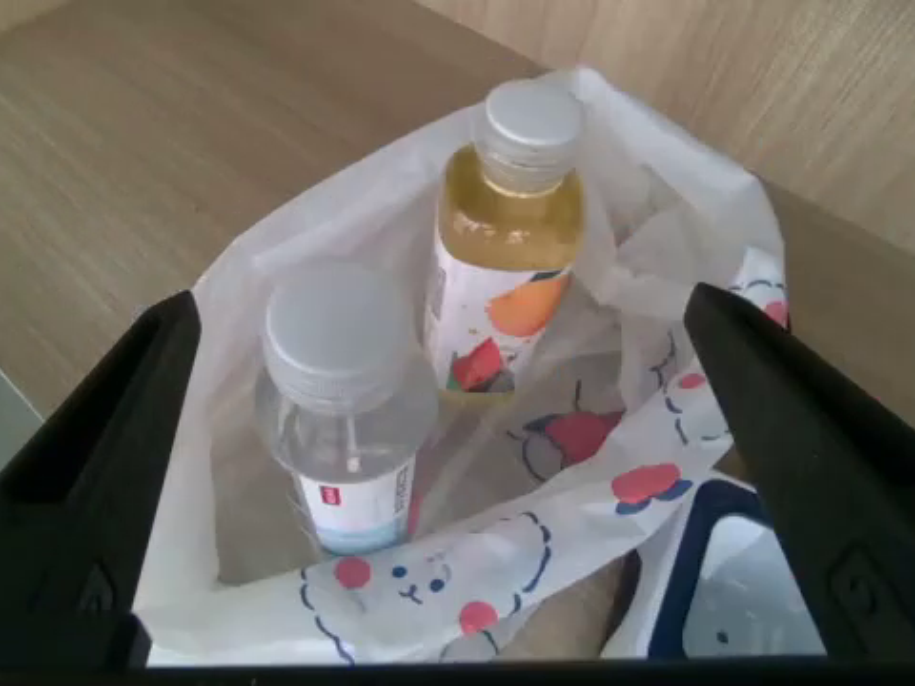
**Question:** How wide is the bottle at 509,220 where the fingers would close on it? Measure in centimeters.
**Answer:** 6 centimeters

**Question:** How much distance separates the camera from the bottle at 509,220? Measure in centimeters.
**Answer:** 24 centimeters

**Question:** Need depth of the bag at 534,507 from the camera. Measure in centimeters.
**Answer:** 23 centimeters

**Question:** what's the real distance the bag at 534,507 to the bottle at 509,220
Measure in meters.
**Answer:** 0.11 meters

